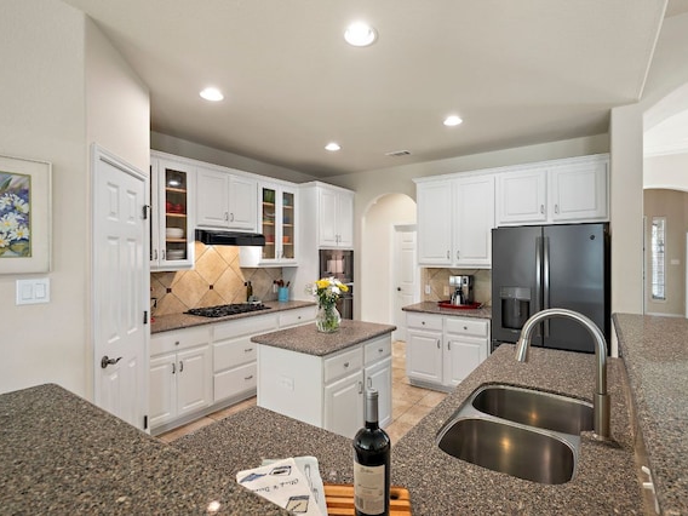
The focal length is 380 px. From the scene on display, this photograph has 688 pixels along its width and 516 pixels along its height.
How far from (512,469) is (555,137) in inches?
137

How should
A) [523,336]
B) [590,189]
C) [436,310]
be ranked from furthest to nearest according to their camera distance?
1. [436,310]
2. [590,189]
3. [523,336]

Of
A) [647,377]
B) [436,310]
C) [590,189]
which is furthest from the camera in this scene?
[436,310]

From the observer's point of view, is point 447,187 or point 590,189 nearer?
point 590,189

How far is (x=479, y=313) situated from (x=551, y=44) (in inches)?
102

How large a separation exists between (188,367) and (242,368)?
0.60 m

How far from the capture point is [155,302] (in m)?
3.61

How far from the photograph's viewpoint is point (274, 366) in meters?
2.66

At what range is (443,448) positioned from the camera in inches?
50.6

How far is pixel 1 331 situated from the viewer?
1607mm

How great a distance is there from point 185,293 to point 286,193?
1.68 meters

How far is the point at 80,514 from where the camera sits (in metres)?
0.49

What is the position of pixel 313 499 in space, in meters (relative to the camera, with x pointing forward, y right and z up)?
(0.77, -0.06, -0.49)

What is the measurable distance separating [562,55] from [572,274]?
186 cm

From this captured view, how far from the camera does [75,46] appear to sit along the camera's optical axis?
183cm

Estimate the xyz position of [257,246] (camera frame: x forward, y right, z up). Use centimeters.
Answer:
(429, -97, 13)

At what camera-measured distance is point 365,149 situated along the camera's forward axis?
167 inches

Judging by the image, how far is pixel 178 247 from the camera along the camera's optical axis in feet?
11.8

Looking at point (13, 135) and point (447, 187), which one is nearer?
point (13, 135)

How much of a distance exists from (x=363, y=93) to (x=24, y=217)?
2.13m

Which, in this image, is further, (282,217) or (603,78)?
(282,217)

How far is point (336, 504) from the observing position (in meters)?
0.81

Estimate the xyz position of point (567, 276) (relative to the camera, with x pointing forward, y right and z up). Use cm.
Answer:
(328, 197, -17)
